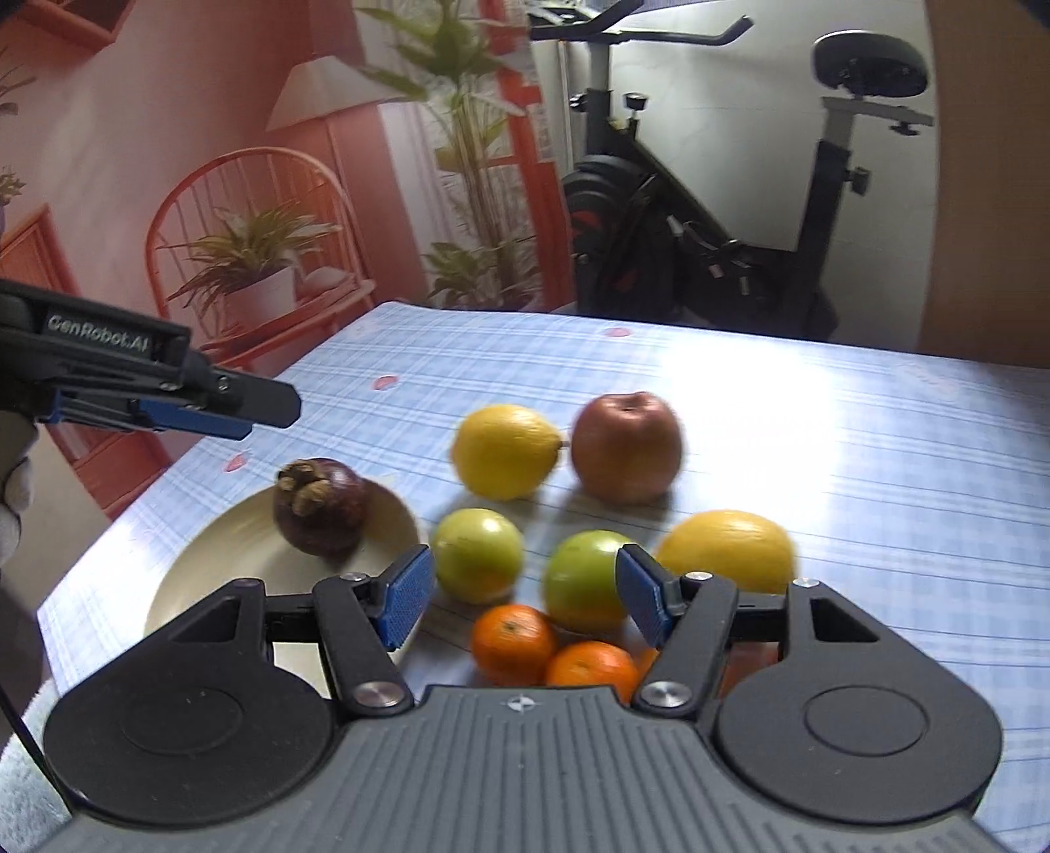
The dark purple mangosteen seen at [320, 504] and the cream plate seen at [217, 564] are 11.3cm apart.
From the viewpoint of this photo, the cream plate is 27.7cm away.
The distance from the red apple seen at [625, 448] to the lemon seen at [504, 449] is 6.6cm.
